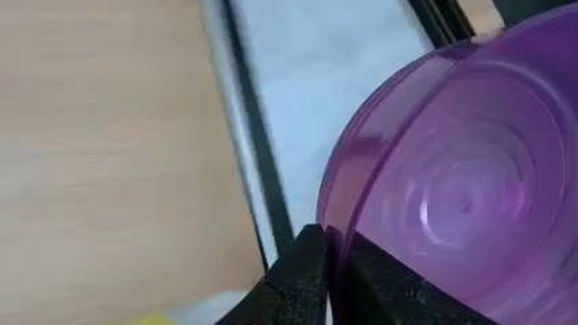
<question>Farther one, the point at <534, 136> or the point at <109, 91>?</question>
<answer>the point at <109, 91></answer>
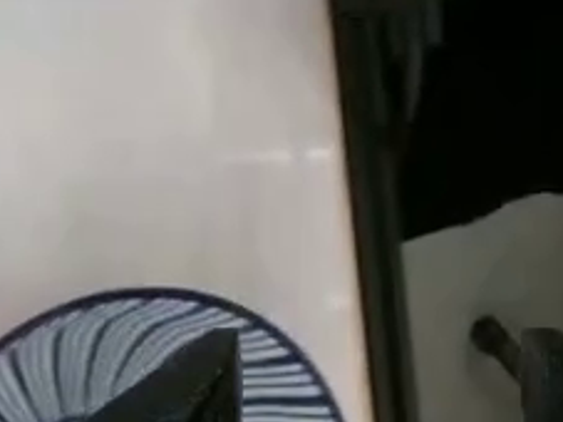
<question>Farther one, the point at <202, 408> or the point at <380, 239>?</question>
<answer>the point at <380, 239></answer>
